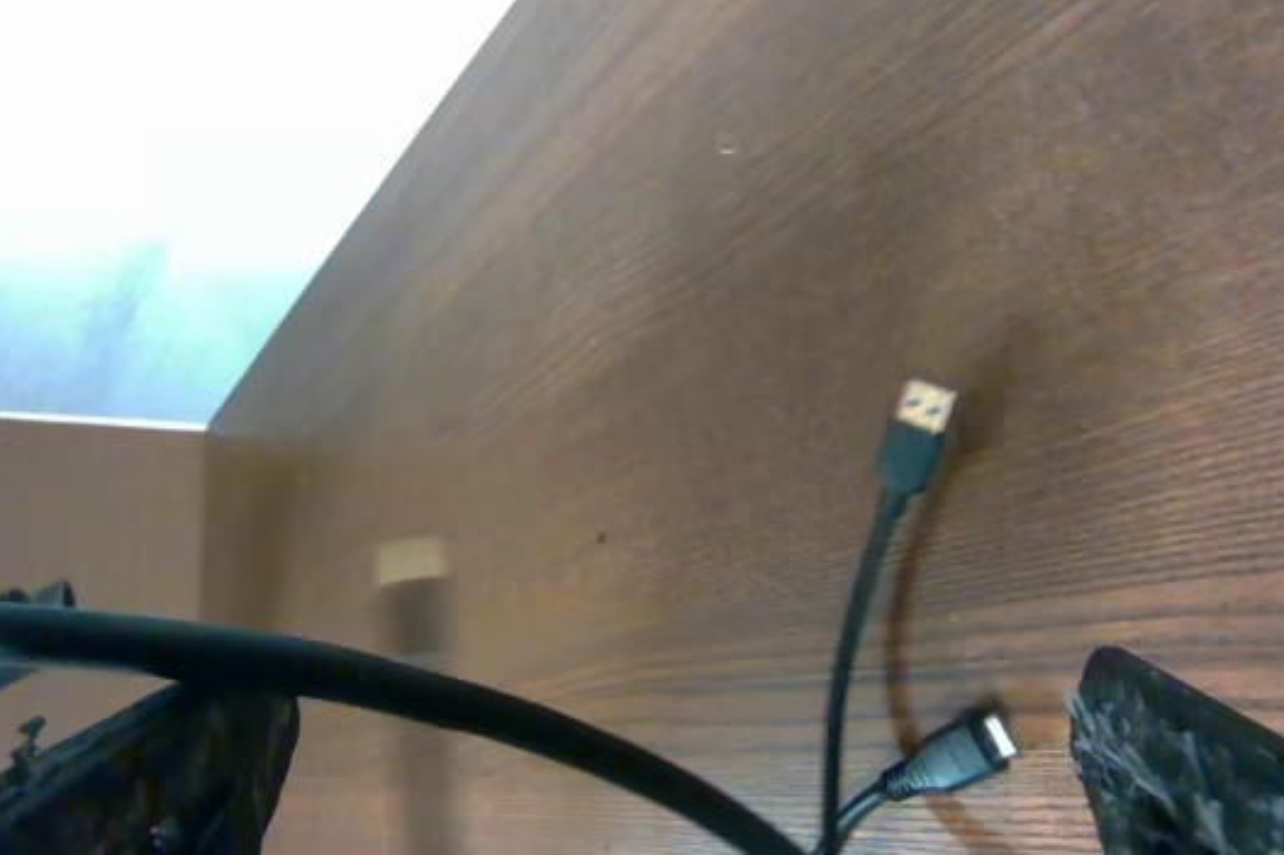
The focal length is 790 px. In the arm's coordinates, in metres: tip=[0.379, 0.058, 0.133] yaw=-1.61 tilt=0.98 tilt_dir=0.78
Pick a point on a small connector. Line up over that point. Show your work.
Small connector: at (917, 429)
Going straight down, the gripper lands at: (1127, 629)
Gap right in the picture ≈ -0.048 m
Gap up in the picture ≈ 0.052 m
Picture right, in the arm's axes = (cos(yaw), sin(yaw)) = (cos(-1.61), sin(-1.61)) = (-0.039, -0.999)
Picture up, in the arm's axes = (-sin(yaw), cos(yaw)) = (0.999, -0.039)
Move = gap right · picture right + gap up · picture up = -0.048 · (-0.039, -0.999) + 0.052 · (0.999, -0.039) = (0.054, 0.046) m
New position = tip + move = (0.379, 0.058) + (0.054, 0.046) = (0.433, 0.104) m
Length of the move = √(0.054² + 0.046²) = 0.071 m
Lined up already (within 0.02 m)? 0.071 ≥ 0.02, so no
